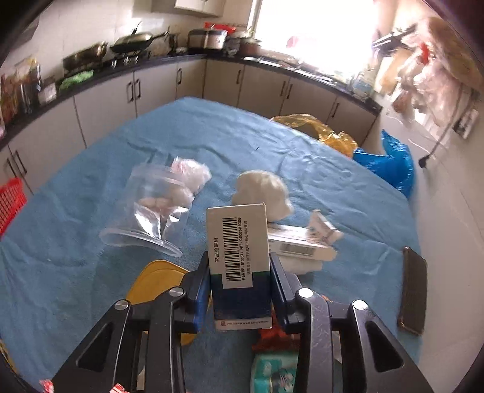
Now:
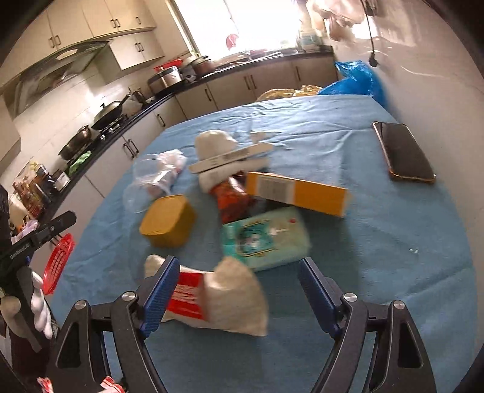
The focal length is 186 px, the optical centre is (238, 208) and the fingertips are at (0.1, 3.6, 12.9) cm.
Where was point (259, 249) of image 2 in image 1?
out of view
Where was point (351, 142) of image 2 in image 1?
[386, 267]
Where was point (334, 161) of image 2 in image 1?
[370, 290]
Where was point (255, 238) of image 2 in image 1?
[289, 381]
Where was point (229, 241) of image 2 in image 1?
[262, 378]
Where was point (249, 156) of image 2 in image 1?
[313, 259]
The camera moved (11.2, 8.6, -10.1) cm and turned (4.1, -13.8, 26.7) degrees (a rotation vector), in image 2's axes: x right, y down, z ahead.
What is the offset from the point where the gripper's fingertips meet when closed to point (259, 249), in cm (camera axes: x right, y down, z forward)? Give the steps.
In image 1: out of view, so can't triangulate
Depth by eye ~ 16.4 cm
Right of the camera = (x - centre x) * depth / focal length = (259 - 238) * 16.4 / 186 = 1.9 cm
Down from the camera = (y - centre y) * depth / focal length = (249 - 208) * 16.4 / 186 = 3.6 cm
Offset = (right, down, depth) - fingertips = (1.9, 3.6, 16.4) - (0.1, 3.6, 12.9) = (1.8, 0.0, 3.5) cm
Is that point where the fingertips would close? no
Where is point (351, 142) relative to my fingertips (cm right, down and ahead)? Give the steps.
In image 1: (386, 267)
Lens distortion: too large to triangulate
Depth by eye ~ 24.9 cm
Right of the camera ~ 18.4 cm
Down from the camera ~ -10.8 cm
Offset = (right, down, depth) - fingertips = (18.4, -10.8, 24.9) - (0.1, 3.6, 12.9) = (18.3, -14.4, 12.0) cm
Is that point where the fingertips would close? no
